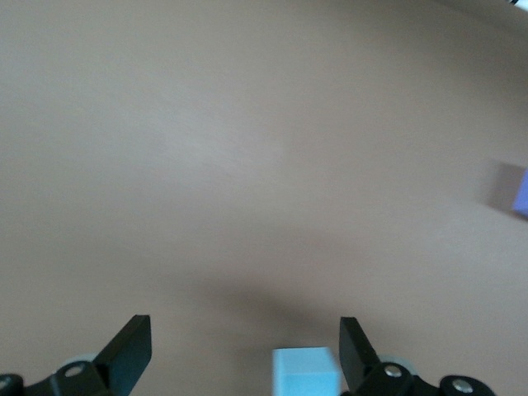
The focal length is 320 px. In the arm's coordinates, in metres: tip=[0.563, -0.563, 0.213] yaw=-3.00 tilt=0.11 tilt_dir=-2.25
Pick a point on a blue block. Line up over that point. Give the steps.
Blue block: pixel (305, 371)
Going straight down, the gripper lands at: (244, 251)
Gap right in the image ≈ 0.062 m
Gap up in the image ≈ -0.123 m
Image right, in the arm's axes = (cos(yaw), sin(yaw)) = (cos(-3.00), sin(-3.00)) = (-0.990, -0.141)
Image up, in the arm's axes = (-sin(yaw), cos(yaw)) = (0.141, -0.990)
Move = gap right × image right + gap up × image up = 0.062 × (-0.990, -0.141) + (-0.123) × (0.141, -0.990) = (-0.079, 0.113) m
New position = tip + move = (0.563, -0.563) + (-0.079, 0.113) = (0.484, -0.450) m
Length of the move = √((-0.079)² + 0.113²) = 0.138 m
Already lined up (within 0.02 m)? 0.138 ≥ 0.02, so no
